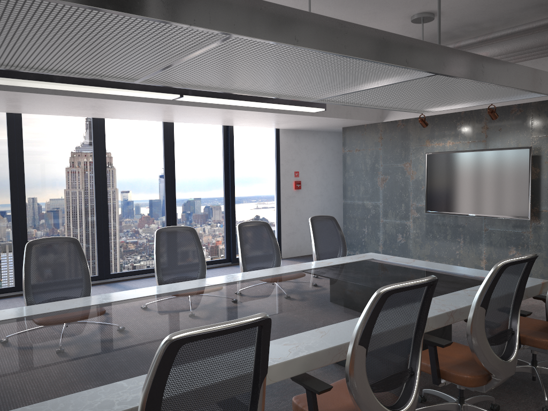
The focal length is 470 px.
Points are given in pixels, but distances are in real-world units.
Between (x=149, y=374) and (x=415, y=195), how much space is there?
690 cm

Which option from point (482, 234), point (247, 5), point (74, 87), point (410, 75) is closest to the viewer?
point (247, 5)

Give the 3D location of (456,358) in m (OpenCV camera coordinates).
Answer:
(1.15, 0.97, 3.00)

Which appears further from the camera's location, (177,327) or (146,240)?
(146,240)

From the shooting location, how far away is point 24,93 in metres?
5.01

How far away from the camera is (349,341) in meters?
2.48

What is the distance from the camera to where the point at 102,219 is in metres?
7.40

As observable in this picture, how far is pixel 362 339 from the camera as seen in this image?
2.03 meters

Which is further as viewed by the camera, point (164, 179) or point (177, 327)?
point (164, 179)

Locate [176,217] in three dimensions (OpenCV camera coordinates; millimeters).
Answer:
(-1668, 198, 8149)

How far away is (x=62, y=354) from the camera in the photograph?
2375 millimetres

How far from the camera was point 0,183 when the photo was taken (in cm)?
658

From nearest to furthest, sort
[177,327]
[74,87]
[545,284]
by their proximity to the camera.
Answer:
[177,327] → [545,284] → [74,87]

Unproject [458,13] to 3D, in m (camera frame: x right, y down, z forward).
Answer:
(1.99, -2.08, 5.13)

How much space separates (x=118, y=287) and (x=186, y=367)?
5956 mm

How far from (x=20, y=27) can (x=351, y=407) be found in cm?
240

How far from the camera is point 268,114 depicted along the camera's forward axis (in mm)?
7048

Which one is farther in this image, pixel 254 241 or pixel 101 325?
pixel 254 241

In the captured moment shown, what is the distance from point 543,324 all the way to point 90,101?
515cm

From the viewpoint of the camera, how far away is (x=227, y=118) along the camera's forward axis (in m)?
7.35

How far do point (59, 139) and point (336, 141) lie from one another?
5.53m

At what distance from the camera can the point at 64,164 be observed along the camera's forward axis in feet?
23.1

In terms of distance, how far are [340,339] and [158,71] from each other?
197 cm
